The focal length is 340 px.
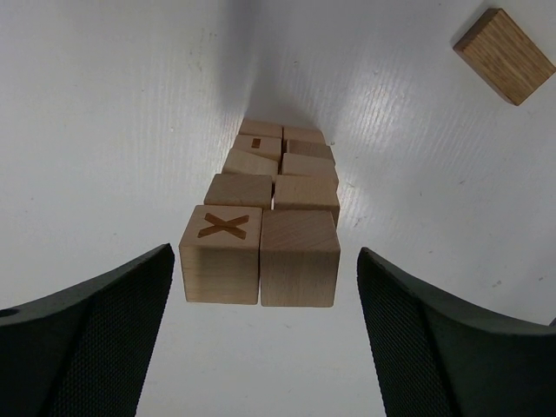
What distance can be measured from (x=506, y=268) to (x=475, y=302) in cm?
4.8

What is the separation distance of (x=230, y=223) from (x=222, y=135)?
137 millimetres

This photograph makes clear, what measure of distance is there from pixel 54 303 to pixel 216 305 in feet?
0.92

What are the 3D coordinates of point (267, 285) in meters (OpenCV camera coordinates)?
(-0.004, 0.030, 0.136)

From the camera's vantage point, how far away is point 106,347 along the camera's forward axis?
93 mm

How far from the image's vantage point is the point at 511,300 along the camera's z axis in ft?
1.11

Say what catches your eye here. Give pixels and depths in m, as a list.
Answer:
- plain cube (299, 258): 0.129 m

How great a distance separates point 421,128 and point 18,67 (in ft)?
0.96

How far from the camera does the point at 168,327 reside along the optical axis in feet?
1.22

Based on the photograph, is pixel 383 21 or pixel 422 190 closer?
pixel 383 21

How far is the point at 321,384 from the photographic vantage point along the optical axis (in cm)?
41.9

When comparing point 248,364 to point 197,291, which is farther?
point 248,364

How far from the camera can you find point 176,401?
447 millimetres

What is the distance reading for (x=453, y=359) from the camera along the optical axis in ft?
0.22

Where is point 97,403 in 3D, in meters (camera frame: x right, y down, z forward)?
(-0.047, 0.051, 0.089)

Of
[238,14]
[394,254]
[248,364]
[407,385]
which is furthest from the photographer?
[248,364]

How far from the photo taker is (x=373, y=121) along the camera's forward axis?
250 millimetres

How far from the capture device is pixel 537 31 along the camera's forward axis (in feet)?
0.72
